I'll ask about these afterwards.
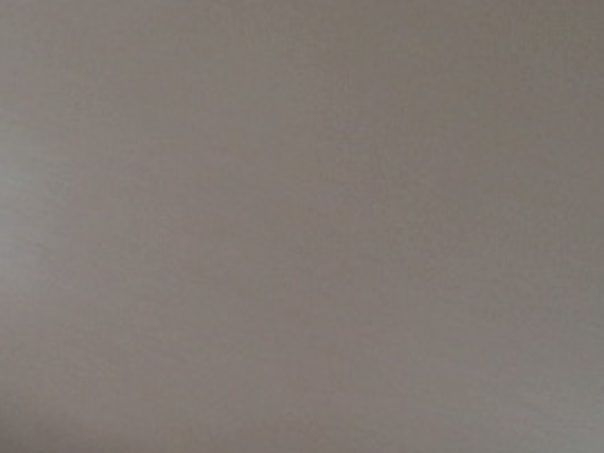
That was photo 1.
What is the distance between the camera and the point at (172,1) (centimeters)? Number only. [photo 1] 25.4
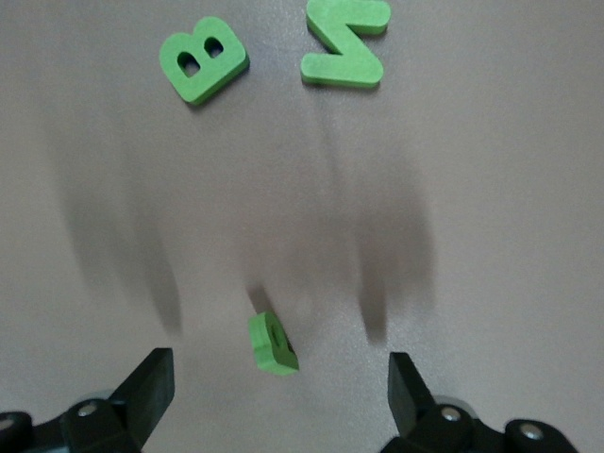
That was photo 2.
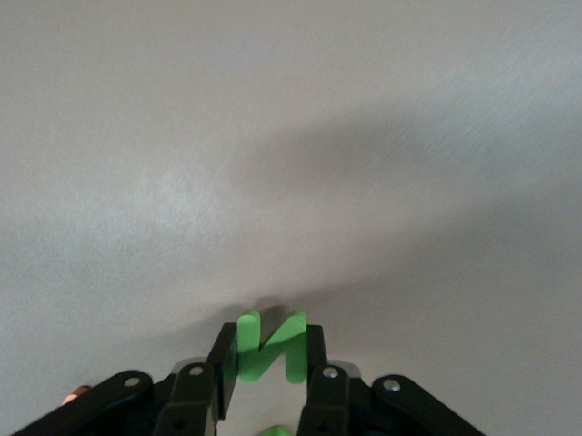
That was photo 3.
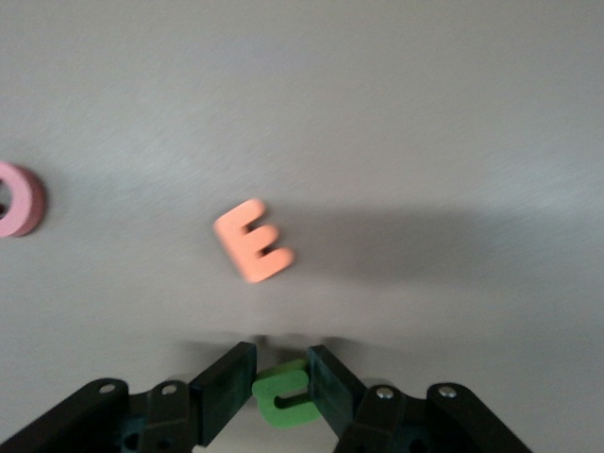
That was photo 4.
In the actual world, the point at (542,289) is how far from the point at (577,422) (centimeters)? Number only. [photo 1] 3.8
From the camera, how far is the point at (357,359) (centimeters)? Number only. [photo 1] 24.5
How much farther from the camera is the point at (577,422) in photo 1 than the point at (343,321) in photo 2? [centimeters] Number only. 8.5
